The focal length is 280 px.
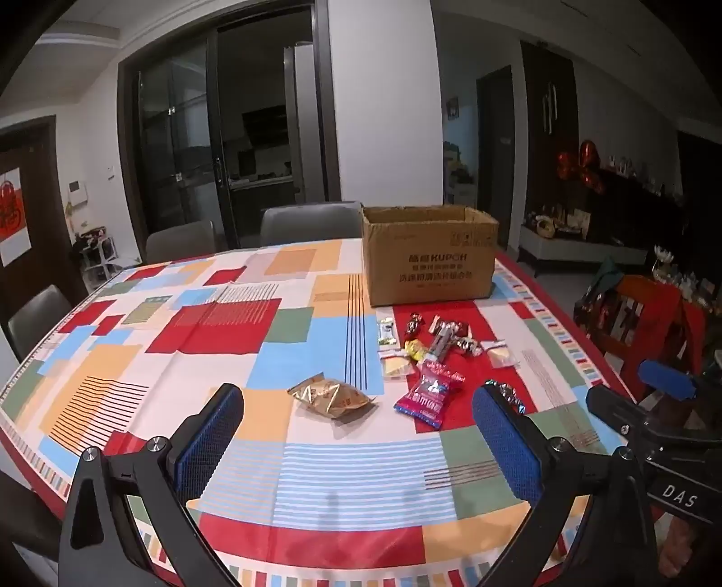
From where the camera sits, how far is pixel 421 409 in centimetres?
29.1

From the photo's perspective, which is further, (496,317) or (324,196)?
(324,196)

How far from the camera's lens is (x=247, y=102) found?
109.48 inches

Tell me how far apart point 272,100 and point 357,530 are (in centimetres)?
408.8

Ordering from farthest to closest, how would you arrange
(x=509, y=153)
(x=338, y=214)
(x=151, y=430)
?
(x=509, y=153) > (x=338, y=214) > (x=151, y=430)

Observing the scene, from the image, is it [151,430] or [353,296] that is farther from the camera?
[353,296]

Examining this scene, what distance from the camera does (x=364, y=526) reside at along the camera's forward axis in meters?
0.191

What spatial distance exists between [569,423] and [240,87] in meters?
4.352

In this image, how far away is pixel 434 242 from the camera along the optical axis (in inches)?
17.21

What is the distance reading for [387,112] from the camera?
1.250 m

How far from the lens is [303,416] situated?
1.003ft

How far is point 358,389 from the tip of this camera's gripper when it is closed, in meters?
0.195

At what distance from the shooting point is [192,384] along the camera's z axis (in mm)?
349

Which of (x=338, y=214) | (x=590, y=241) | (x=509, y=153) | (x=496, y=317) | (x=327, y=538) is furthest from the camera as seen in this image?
(x=509, y=153)

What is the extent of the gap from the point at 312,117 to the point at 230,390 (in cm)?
172.7

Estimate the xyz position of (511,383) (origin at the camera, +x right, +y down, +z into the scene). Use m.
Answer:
(0.206, 0.102, 0.320)

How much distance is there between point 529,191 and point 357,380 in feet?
8.882

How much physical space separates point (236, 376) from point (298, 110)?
1.701 metres

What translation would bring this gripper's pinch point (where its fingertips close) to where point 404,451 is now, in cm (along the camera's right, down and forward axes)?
(4.9, 11.6, 12.8)

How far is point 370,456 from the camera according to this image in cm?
25.7

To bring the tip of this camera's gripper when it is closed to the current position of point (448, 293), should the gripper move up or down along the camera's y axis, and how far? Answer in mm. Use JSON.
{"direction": "up", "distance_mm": 60}

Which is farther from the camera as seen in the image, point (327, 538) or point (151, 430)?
point (151, 430)

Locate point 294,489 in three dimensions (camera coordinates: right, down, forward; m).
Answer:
(-0.062, 0.179, 0.225)

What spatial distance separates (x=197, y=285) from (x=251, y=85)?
367.9 cm

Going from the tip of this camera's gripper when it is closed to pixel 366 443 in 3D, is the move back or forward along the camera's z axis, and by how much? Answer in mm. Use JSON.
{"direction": "forward", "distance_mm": 140}

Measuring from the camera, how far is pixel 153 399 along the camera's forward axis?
1.039 ft

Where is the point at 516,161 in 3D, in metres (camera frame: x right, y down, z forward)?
(1.626, -1.488, 2.223)
